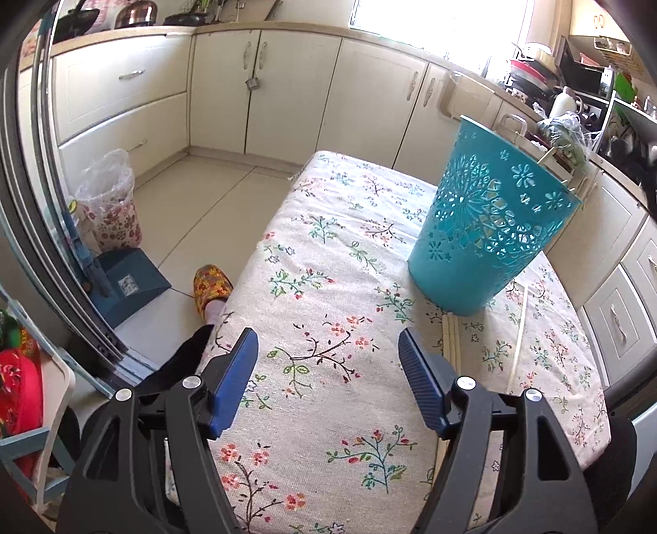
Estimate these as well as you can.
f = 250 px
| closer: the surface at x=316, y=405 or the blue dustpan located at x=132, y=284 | surface at x=316, y=405 |
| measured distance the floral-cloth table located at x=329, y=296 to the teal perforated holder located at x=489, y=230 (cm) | 14 |
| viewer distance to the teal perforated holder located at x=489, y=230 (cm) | 16 |
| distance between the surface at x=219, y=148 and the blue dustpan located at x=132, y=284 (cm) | 90 |
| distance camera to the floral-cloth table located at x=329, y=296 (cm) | 20 |
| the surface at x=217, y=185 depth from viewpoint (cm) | 106 |
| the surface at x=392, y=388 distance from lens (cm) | 16 |
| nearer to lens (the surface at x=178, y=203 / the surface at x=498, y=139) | surface at x=498, y=139 |
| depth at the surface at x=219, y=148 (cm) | 117 |
